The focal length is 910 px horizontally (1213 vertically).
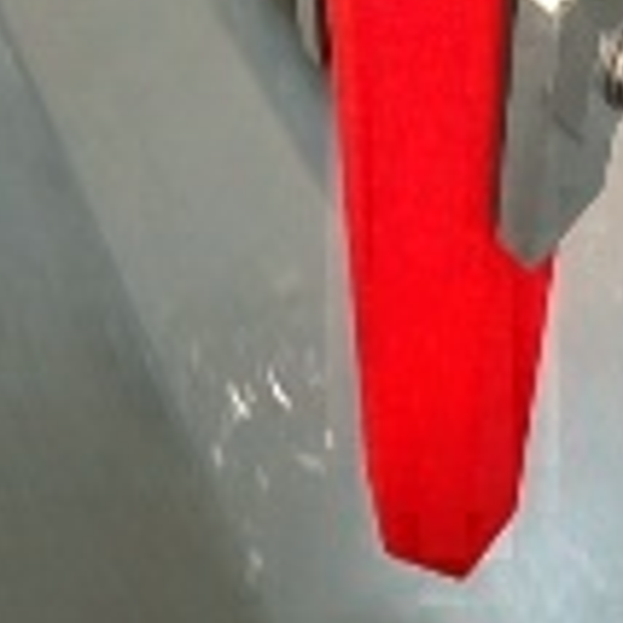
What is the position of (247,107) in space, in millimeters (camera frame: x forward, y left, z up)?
(412, 28, 69)

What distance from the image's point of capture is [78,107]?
0.419 m

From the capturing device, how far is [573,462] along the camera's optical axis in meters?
0.328

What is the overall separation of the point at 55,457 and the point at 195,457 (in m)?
0.063

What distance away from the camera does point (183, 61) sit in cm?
42.6

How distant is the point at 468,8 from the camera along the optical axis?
108mm

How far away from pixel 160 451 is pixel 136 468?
14mm

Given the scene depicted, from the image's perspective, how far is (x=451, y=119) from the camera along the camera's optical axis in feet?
0.398

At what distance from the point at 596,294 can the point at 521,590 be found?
101 millimetres

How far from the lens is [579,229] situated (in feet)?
1.222

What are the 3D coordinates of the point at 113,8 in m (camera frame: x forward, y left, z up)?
(0.445, 0.094, 0.110)

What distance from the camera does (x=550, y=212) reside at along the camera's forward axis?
4.77 inches

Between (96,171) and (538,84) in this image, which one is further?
(96,171)

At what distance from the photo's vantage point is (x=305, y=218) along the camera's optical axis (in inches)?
15.10

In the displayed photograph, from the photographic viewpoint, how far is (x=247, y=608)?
303 mm

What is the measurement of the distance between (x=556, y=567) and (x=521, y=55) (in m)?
0.233

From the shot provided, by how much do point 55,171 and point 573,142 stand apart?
306 mm

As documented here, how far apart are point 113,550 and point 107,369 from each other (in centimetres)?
6.3

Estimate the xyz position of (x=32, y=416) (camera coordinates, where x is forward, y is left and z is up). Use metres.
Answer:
(0.296, 0.087, -0.025)
